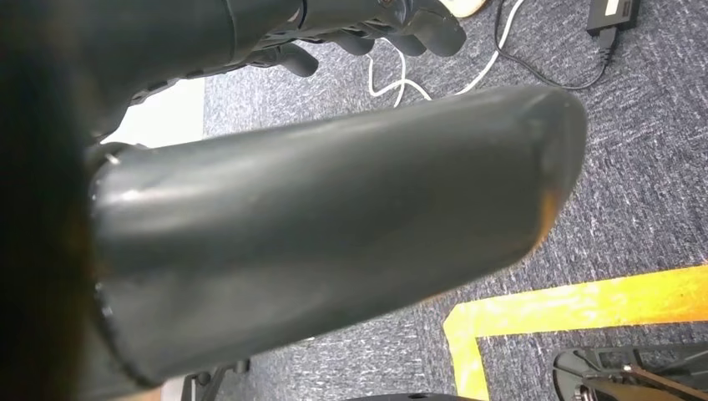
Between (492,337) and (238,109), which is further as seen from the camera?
(238,109)

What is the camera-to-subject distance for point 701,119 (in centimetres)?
36.7

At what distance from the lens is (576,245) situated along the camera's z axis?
42.7cm

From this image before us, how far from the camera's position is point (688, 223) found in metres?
0.362

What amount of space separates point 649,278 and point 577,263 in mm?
68

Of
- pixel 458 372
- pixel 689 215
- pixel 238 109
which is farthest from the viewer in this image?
pixel 238 109

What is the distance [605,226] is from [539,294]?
0.374ft

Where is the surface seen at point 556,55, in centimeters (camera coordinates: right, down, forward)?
(26.7, -19.4, 47.2)

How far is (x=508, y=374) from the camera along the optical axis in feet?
1.538

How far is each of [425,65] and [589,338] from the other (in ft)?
1.512

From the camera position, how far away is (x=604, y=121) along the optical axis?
0.426 metres

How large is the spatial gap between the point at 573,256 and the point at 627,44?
0.848 ft

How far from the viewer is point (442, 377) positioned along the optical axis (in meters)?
0.538

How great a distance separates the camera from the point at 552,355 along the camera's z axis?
0.439 metres

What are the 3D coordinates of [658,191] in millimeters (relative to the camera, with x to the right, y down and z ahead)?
(325, -12, 382)

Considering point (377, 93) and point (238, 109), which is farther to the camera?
point (238, 109)

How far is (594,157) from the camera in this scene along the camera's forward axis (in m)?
0.426

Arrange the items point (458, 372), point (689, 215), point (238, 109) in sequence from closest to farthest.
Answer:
point (689, 215), point (458, 372), point (238, 109)

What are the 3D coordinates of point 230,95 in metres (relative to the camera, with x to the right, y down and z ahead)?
(-0.369, -0.322, 1.081)

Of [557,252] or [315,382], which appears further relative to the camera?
[315,382]

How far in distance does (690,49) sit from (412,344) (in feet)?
1.679

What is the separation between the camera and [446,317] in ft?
1.809

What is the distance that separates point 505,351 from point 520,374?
31 millimetres
